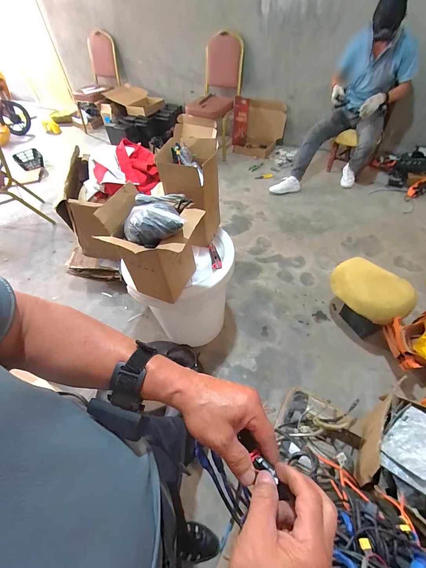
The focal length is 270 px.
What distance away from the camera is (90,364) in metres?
0.311

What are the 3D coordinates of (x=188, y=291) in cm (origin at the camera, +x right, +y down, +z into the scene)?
(-9.5, 2.9, 104.1)

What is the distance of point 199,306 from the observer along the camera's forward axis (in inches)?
41.47

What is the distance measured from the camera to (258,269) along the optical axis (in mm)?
1727

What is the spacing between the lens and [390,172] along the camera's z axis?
216.8 centimetres

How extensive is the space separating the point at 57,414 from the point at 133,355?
0.102 metres

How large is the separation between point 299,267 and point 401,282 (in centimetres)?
60.9

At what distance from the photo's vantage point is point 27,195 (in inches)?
89.26

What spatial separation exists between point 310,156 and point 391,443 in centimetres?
202.0

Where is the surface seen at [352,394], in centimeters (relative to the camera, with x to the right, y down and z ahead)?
(62.1, 49.2, 121.9)

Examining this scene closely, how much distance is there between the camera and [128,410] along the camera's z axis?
0.316 meters

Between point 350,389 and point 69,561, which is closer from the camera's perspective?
point 69,561

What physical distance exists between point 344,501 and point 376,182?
222.0cm

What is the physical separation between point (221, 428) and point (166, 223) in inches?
22.60

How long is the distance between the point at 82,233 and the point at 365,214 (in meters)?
1.855

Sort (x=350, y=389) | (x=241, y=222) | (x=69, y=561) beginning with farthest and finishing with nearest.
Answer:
(x=241, y=222) > (x=350, y=389) > (x=69, y=561)

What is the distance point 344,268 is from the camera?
132.0cm

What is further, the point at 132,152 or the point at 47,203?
the point at 47,203

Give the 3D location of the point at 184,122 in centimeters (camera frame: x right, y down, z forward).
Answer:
(-25.5, -147.0, 247.8)

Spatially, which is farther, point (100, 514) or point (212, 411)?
point (212, 411)

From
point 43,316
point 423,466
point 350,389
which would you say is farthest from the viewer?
point 350,389

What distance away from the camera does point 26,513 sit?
16.8cm

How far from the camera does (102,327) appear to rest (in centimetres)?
34.5
